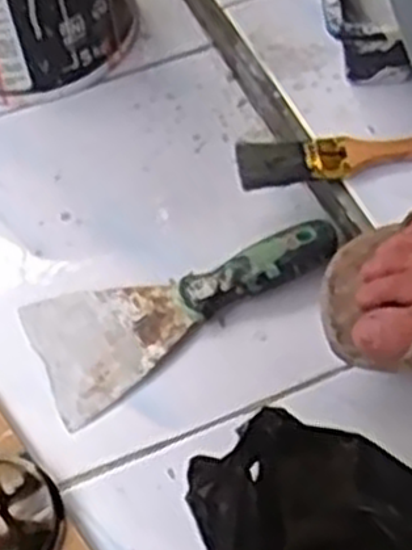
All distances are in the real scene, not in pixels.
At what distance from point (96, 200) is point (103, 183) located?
1.5 cm

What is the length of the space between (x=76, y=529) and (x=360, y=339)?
19.0cm

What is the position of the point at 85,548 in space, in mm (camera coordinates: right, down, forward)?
(-65, 149, 544)

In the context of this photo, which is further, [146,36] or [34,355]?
[146,36]

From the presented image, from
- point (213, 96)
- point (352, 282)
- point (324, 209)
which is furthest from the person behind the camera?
point (213, 96)

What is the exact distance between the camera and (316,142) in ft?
2.15

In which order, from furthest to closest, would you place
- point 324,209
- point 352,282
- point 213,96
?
point 213,96
point 324,209
point 352,282

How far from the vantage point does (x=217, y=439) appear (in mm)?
591

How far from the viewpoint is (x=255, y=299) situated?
2.071 feet

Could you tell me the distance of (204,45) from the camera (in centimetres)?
78.4

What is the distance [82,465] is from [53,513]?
1.67 inches

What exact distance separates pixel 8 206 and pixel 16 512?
0.24 m

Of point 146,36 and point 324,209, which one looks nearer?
point 324,209

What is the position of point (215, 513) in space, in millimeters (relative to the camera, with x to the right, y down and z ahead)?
(4, 101, 417)

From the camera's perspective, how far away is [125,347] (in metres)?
0.62

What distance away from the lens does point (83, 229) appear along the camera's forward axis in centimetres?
68.4

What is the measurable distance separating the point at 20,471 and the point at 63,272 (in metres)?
0.15

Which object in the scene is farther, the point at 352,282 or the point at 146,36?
the point at 146,36

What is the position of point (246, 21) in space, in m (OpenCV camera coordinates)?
(0.031, -0.193, 0.751)

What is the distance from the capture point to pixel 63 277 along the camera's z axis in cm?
65.9

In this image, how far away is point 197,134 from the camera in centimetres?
73.0

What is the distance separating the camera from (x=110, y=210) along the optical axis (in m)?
0.69

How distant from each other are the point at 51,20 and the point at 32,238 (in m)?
0.15
